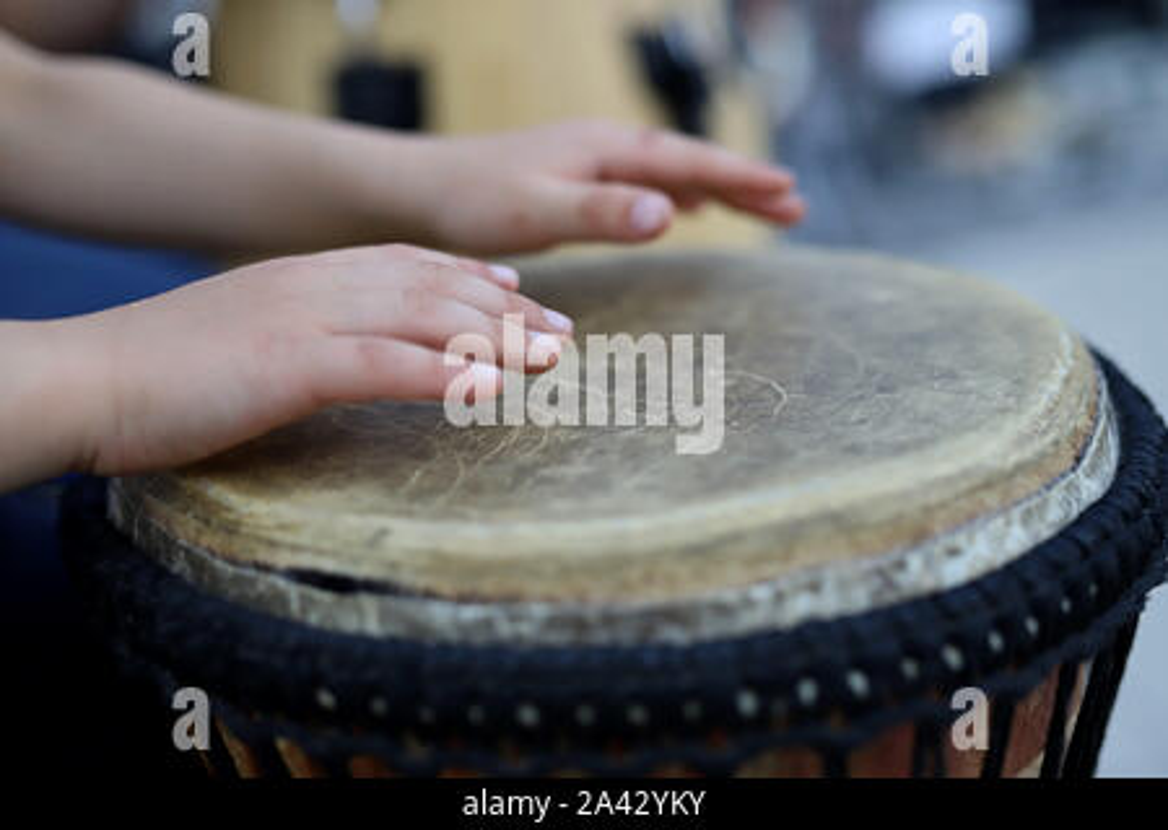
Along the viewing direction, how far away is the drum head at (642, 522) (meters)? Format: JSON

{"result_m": 0.455}

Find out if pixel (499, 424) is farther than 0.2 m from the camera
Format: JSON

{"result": true}

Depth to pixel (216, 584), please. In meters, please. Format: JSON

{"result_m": 0.489}

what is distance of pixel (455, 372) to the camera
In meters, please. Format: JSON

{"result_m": 0.488}

